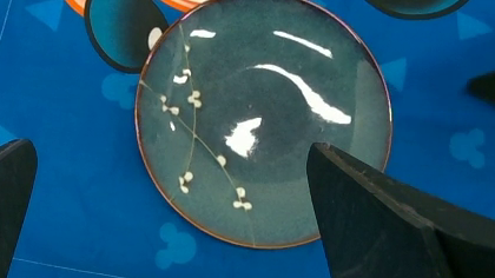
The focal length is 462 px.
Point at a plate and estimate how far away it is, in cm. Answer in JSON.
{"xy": [264, 119], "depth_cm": 39.6}
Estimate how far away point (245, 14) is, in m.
0.401
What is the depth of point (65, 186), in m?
0.379
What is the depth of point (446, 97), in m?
0.412
